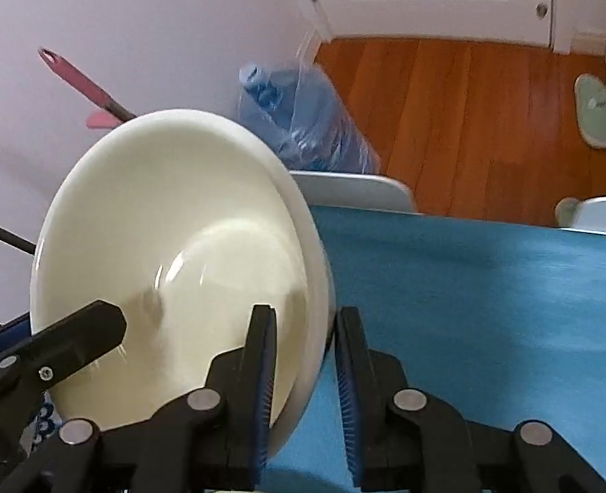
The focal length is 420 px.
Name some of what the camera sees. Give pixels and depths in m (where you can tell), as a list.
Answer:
- table (538, 329): 0.205 m
- blue water bottle (301, 125)

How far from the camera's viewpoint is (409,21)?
120.1 cm

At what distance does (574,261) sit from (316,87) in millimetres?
712

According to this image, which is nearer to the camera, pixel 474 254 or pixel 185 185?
pixel 185 185

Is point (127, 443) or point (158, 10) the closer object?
point (127, 443)

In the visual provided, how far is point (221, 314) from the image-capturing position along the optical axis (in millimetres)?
154

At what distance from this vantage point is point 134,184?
14.6cm

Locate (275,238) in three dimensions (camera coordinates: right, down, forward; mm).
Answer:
(-10, -3, 152)

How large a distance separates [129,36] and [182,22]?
0.163 metres

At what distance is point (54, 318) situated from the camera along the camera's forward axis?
0.448 feet

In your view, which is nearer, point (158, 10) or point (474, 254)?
point (474, 254)

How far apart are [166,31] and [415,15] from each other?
31.78 inches

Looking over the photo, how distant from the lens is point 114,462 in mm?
65

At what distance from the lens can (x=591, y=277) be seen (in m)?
0.197

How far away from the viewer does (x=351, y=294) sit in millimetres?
257

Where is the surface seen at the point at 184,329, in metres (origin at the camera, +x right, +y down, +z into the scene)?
(-0.047, 0.033, 0.158)

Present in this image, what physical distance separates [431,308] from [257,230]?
12.8cm

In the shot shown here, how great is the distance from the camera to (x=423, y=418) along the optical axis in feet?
0.238
